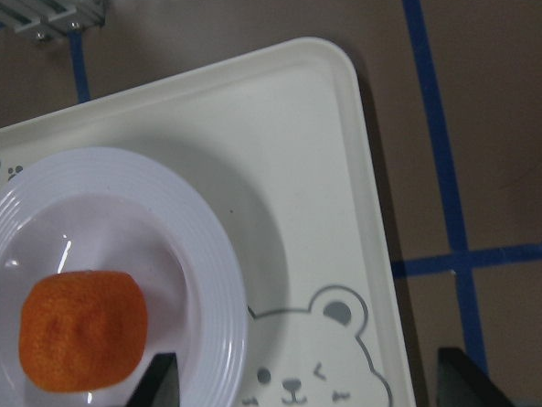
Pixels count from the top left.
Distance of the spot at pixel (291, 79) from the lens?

0.273m

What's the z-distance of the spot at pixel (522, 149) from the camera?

0.231m

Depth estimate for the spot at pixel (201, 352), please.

0.252m

